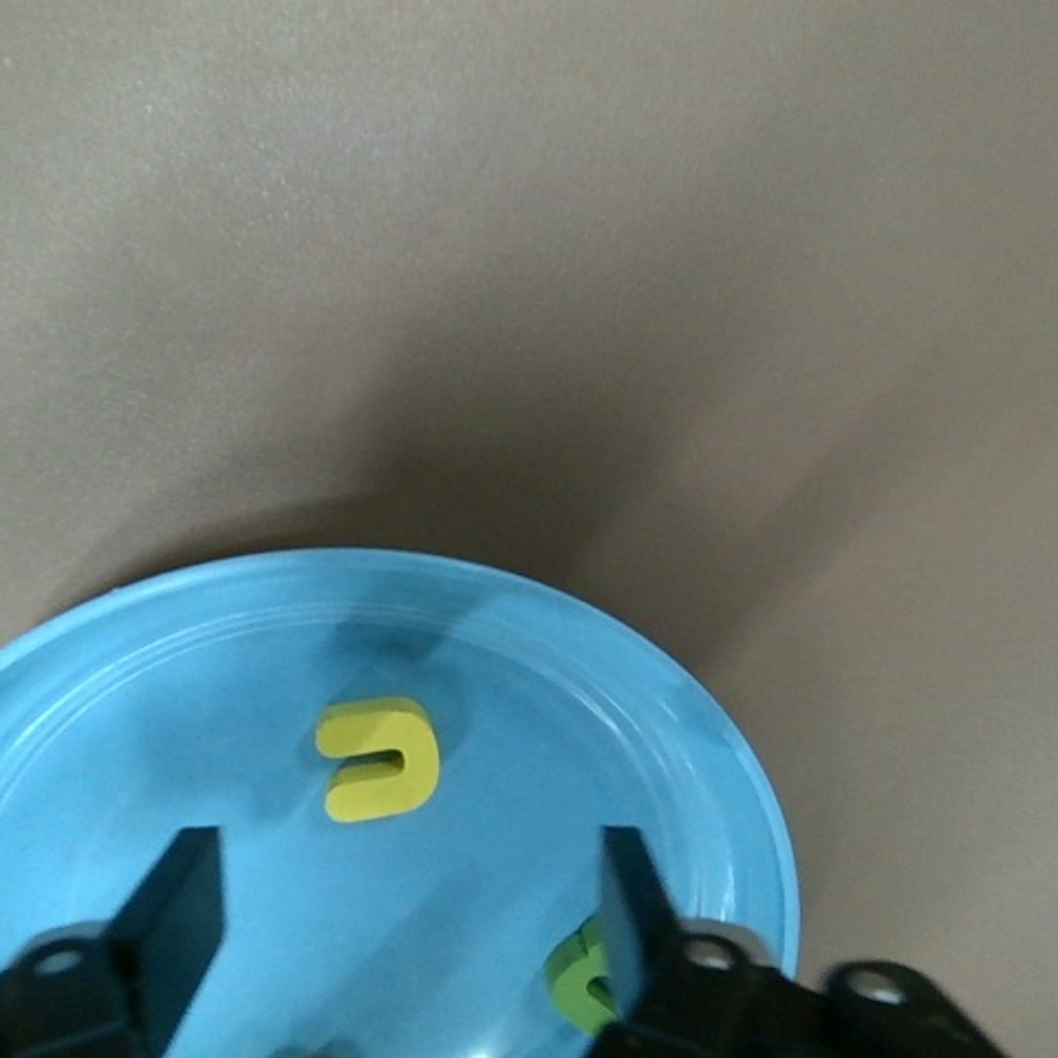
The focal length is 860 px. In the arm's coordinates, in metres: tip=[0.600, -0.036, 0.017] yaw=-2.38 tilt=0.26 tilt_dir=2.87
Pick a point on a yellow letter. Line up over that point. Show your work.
Yellow letter: at (380, 757)
Going straight down, the gripper lands at: (405, 807)
Offset right in the picture: about -0.005 m
Offset up in the picture: about 0.013 m
Picture right, in the arm's axes = (cos(yaw), sin(yaw)) = (cos(-2.38), sin(-2.38)) = (-0.724, -0.690)
Picture up, in the arm's axes = (-sin(yaw), cos(yaw)) = (0.690, -0.724)
Move = offset right * picture right + offset up * picture up = -0.005 * (-0.724, -0.690) + 0.013 * (0.690, -0.724) = (0.013, -0.006) m
Goal = tip + move = (0.600, -0.036) + (0.013, -0.006) = (0.613, -0.042) m
Length of the move = sqrt(0.013^2 + (-0.006)^2) = 0.014 m
Lined up to begin with (within 0.02 m)? 0.014 < 0.02, so yes
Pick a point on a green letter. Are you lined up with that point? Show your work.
Green letter: at (580, 973)
Going straight down, the gripper lands at: (405, 807)
Offset right in the picture: about 0.037 m
Offset up in the picture: about -0.045 m
Picture right, in the arm's axes = (cos(yaw), sin(yaw)) = (cos(-2.38), sin(-2.38)) = (-0.724, -0.690)
Picture up, in the arm's axes = (-sin(yaw), cos(yaw)) = (0.690, -0.724)
Move = offset right * picture right + offset up * picture up = 0.037 * (-0.724, -0.690) + (-0.045) * (0.690, -0.724) = (-0.058, 0.007) m
Goal = tip + move = (0.600, -0.036) + (-0.058, 0.007) = (0.542, -0.029) m
Length of the move = sqrt((-0.058)^2 + 0.007^2) = 0.058 m
Lined up (within 0.02 m)? 0.058 >= 0.02, so no
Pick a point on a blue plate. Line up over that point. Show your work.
Blue plate: at (18, 750)
Going straight down, the gripper lands at: (405, 807)
Offset right in the picture: about -0.073 m
Offset up in the picture: about 0.023 m
Picture right, in the arm's axes = (cos(yaw), sin(yaw)) = (cos(-2.38), sin(-2.38)) = (-0.724, -0.690)
Picture up, in the arm's axes = (-sin(yaw), cos(yaw)) = (0.690, -0.724)
Move = offset right * picture right + offset up * picture up = -0.073 * (-0.724, -0.690) + 0.023 * (0.690, -0.724) = (0.069, 0.034) m
Goal = tip + move = (0.600, -0.036) + (0.069, 0.034) = (0.669, -0.002) m
Length of the move = sqrt(0.069^2 + 0.034^2) = 0.077 m
Lined up to begin with (within 0.02 m)? 0.077 >= 0.02, so no
